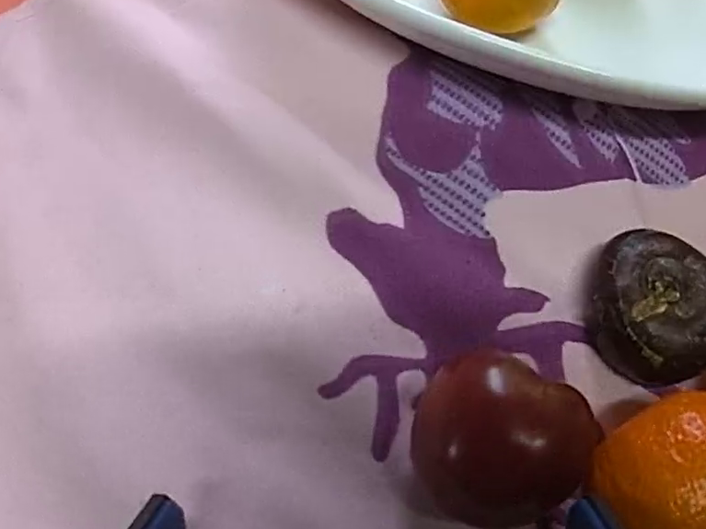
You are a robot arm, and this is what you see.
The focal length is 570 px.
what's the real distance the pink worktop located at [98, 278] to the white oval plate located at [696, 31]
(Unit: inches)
10
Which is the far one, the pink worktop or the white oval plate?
white oval plate
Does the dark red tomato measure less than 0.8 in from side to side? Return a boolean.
false
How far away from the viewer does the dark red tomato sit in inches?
4
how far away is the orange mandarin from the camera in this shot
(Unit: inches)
4
